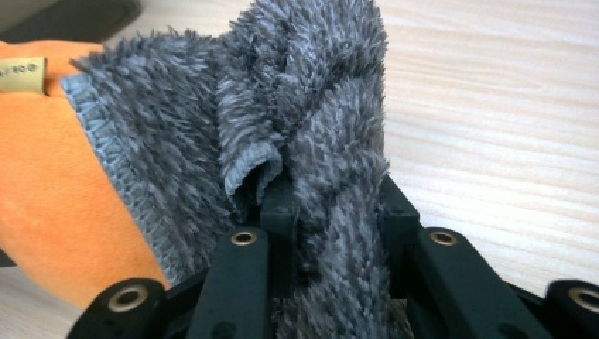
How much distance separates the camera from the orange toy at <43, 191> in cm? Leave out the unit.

11

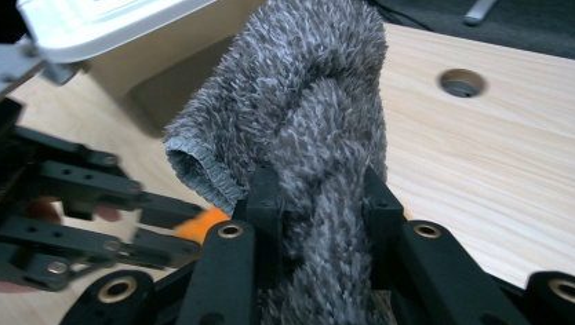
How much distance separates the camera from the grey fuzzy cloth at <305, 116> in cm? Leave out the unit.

8

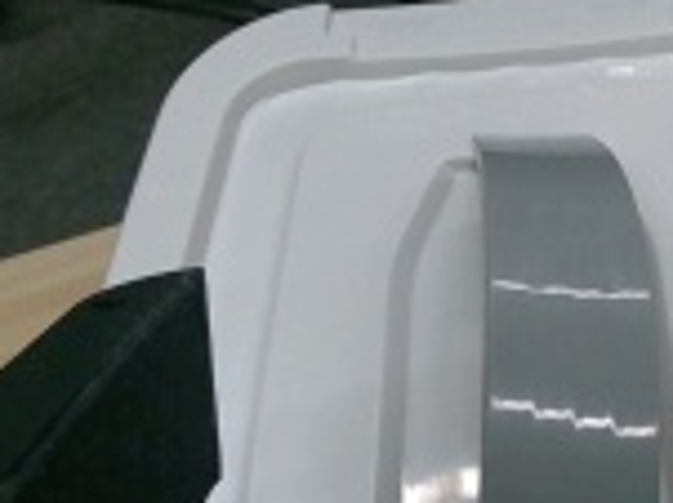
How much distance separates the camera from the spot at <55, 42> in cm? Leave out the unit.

162

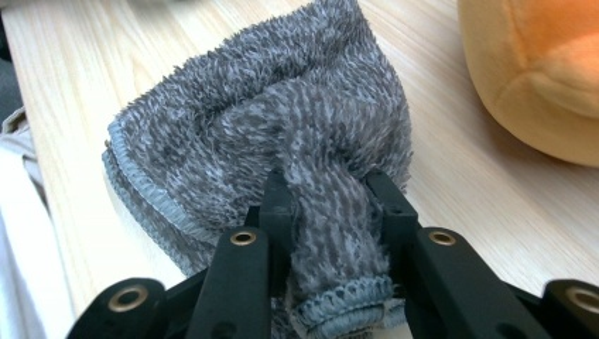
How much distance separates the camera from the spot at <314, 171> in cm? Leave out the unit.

8

